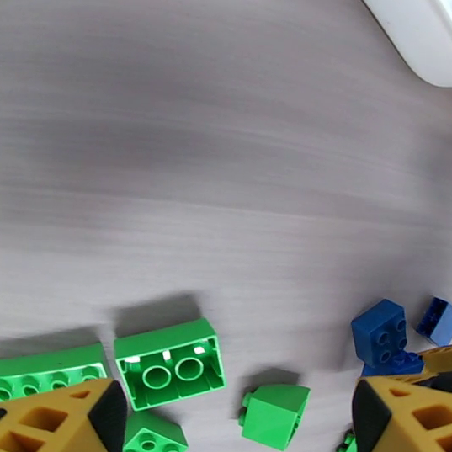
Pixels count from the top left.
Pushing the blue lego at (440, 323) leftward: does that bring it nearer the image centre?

yes

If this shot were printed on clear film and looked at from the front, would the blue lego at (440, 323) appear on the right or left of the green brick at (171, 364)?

right

